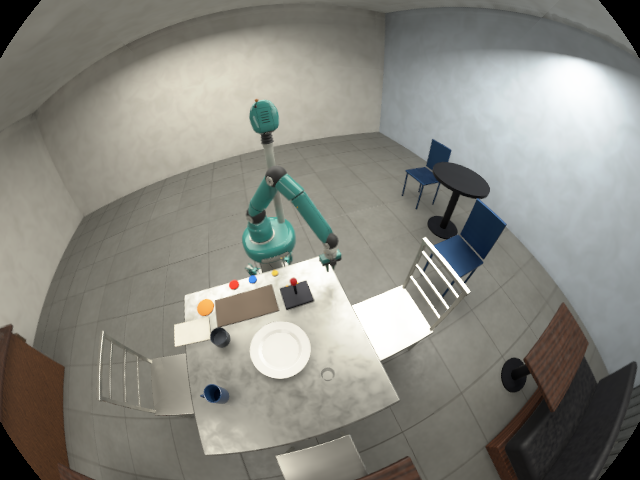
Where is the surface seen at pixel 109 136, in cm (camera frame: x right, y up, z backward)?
(-438.4, 215.5, -275.0)

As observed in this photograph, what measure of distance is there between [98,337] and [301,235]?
116.36 inches

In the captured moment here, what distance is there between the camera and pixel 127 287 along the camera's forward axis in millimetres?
2056

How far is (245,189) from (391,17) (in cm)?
484.3

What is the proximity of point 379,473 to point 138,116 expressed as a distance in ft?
18.742

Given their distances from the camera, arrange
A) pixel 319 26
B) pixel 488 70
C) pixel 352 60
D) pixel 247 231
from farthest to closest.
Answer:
pixel 352 60 > pixel 319 26 > pixel 488 70 > pixel 247 231

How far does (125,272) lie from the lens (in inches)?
87.43

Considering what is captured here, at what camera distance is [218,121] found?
3.727m

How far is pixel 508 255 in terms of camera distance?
7.302ft

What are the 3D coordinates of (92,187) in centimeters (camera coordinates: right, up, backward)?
(-538.6, 124.3, -314.7)

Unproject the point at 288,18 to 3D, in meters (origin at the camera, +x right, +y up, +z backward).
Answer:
(-0.598, 4.202, -2.670)

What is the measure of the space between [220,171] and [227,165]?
24.8 cm

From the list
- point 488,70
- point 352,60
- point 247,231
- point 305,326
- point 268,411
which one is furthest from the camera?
point 352,60

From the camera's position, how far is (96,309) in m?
1.773

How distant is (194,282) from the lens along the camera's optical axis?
2.147 meters

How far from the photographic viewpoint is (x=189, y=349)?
947 mm

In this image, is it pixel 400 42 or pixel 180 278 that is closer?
pixel 180 278

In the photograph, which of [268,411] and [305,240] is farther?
[305,240]

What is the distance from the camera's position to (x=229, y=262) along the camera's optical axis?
7.673ft

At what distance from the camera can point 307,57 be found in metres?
3.396

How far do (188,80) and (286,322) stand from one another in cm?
451.7

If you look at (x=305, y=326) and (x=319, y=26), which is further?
(x=319, y=26)

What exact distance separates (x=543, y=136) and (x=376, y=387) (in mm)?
3337
